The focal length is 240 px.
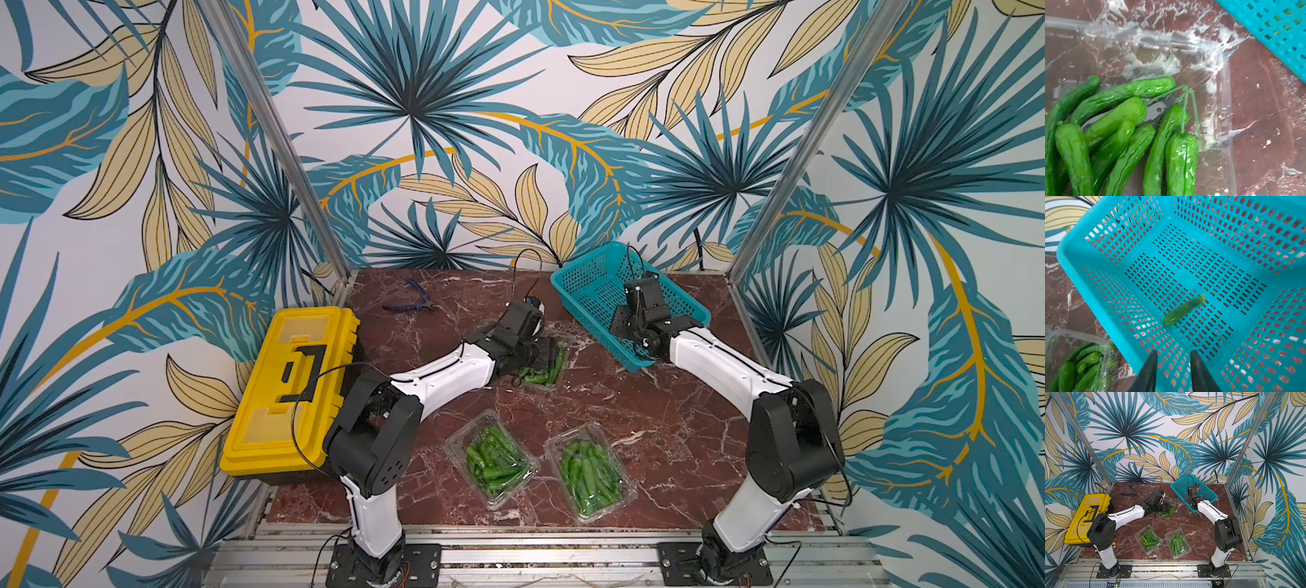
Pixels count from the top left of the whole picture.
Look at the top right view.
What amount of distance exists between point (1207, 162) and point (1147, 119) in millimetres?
62

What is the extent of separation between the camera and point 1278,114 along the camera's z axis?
239 millimetres

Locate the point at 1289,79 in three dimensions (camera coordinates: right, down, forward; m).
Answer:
(0.118, -0.018, 0.252)

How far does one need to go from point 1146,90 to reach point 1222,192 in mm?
104

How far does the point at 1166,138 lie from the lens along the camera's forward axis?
176 mm

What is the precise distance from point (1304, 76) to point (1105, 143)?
0.20 m

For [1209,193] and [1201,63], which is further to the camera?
[1201,63]

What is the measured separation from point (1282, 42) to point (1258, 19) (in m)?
0.03

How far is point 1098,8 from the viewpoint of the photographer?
204 millimetres

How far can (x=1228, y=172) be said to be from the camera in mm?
211

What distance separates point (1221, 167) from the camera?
0.21 meters

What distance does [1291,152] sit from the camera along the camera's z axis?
9.26 inches

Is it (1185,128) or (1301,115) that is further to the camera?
(1301,115)

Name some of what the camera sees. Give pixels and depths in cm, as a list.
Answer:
- small green peppers (1113, 165): 16.5 cm
- open container (1091, 60): 19.4 cm

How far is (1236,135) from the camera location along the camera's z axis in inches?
8.69

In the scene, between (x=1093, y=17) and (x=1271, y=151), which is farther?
(x=1271, y=151)

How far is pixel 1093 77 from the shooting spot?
18.6 cm

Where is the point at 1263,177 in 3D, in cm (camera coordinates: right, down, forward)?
(7.9, 6.7, 22.1)
